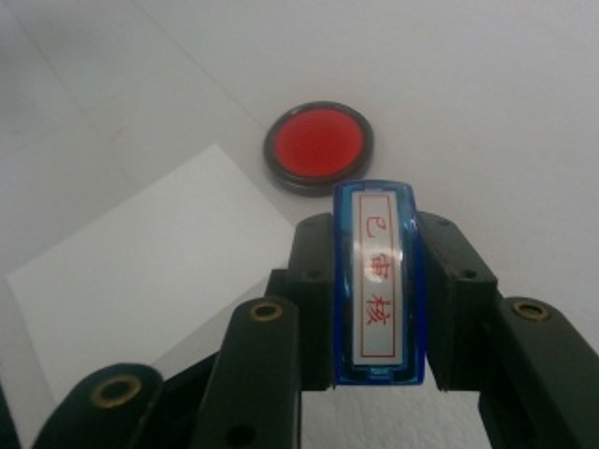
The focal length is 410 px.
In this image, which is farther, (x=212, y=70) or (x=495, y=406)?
(x=212, y=70)

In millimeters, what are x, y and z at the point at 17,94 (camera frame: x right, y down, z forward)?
(-225, -105, 347)

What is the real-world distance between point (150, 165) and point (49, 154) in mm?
81

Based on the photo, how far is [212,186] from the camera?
0.266 metres

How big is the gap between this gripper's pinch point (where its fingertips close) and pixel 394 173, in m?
0.146

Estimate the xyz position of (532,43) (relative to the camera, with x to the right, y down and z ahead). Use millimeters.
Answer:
(172, -134, 284)

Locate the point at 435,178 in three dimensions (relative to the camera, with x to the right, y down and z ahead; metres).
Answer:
(0.082, -0.028, 0.239)

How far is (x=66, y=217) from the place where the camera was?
0.274m

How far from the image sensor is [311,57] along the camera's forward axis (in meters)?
0.314

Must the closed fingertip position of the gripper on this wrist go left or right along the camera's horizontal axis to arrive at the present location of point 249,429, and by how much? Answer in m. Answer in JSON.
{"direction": "left", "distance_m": 0.025}

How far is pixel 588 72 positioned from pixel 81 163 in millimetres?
357

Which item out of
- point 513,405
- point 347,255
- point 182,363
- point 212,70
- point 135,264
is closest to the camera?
point 513,405

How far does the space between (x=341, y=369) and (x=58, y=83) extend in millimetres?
363

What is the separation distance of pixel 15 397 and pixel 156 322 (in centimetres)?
7.6

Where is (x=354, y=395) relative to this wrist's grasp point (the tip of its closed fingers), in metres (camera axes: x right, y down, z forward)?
(0.007, 0.073, 0.076)

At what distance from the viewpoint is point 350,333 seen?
0.265ft

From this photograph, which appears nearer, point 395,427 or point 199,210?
point 395,427

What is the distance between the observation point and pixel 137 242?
0.254 metres

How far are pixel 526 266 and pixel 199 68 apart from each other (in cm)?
27.5

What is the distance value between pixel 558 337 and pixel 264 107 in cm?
26.3

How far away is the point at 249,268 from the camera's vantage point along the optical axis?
23.1 centimetres

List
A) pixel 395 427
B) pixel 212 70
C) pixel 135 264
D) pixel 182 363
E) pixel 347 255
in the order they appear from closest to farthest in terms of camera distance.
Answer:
1. pixel 347 255
2. pixel 395 427
3. pixel 182 363
4. pixel 135 264
5. pixel 212 70

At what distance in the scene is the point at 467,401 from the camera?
17.7cm

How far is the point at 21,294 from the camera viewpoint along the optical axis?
0.818 feet

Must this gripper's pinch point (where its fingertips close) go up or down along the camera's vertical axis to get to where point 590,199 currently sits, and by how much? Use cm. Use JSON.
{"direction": "up", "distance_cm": 2.1}

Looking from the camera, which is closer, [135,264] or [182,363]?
[182,363]

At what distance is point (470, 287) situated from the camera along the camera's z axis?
7.0 centimetres
